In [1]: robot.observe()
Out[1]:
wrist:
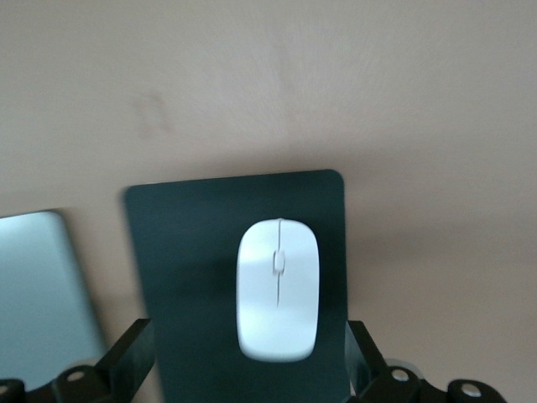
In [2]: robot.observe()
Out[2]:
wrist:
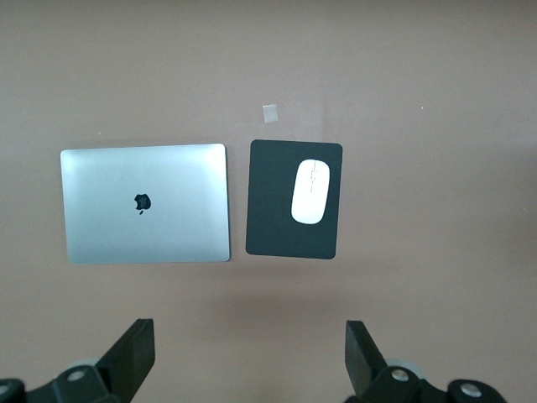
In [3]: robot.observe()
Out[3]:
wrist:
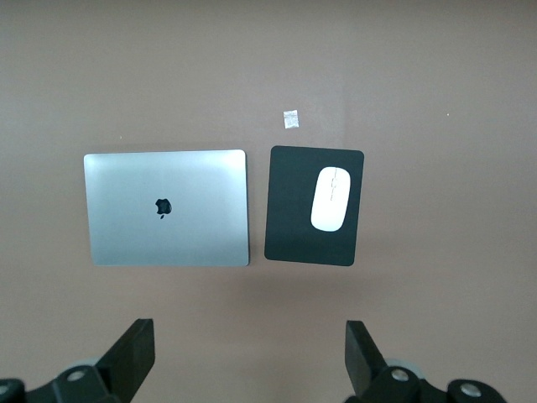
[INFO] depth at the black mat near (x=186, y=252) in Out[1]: 254 millimetres
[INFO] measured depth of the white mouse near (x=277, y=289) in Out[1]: 253 millimetres
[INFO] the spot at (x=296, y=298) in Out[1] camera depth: 253 millimetres
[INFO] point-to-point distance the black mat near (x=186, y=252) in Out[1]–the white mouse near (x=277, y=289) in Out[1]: 77 millimetres
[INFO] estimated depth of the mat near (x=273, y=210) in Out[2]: 591 millimetres
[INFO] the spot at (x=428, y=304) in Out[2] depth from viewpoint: 591 millimetres
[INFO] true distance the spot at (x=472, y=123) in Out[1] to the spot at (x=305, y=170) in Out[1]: 122 millimetres
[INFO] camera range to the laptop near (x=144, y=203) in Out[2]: 590 millimetres
